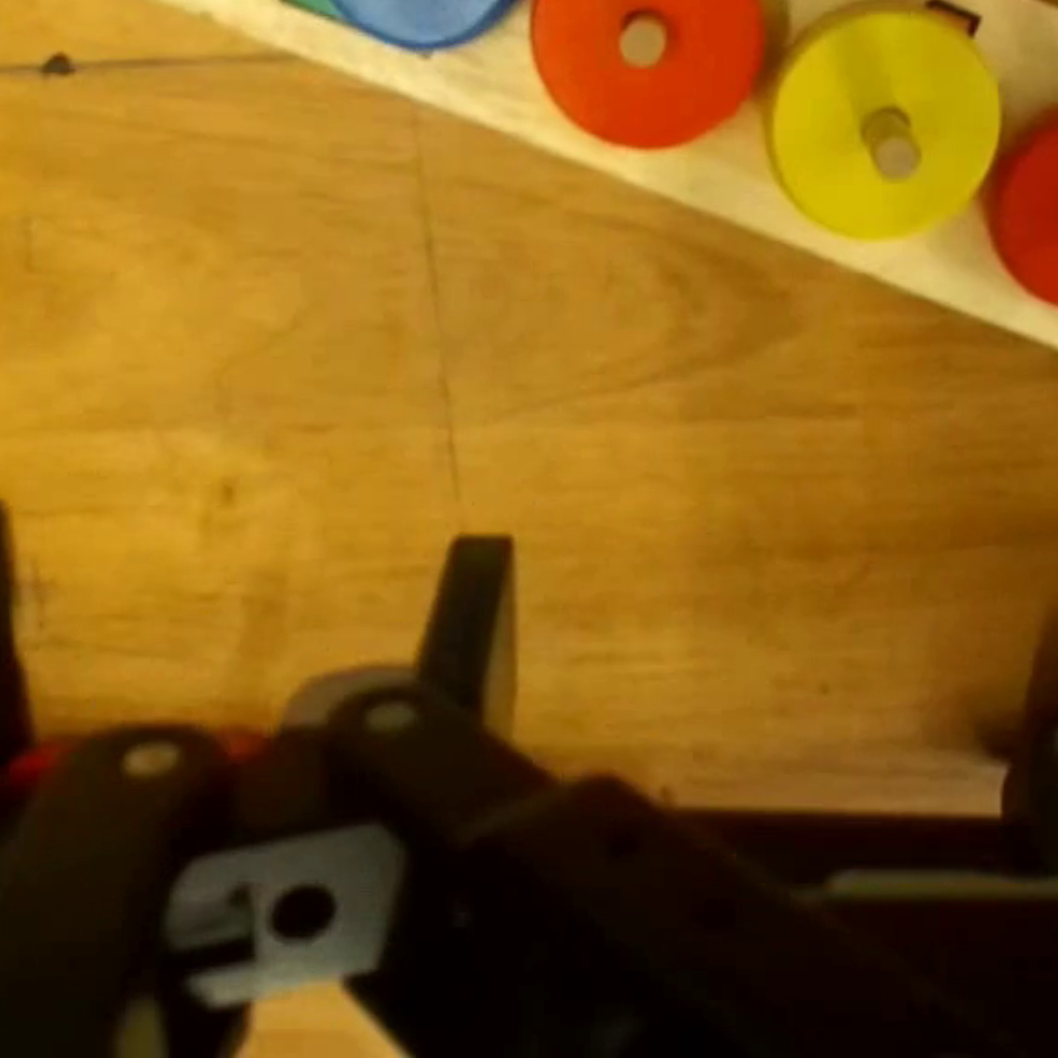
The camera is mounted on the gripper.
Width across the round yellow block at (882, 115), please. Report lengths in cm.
Around 4 cm across.

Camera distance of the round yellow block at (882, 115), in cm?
Depth: 22 cm.

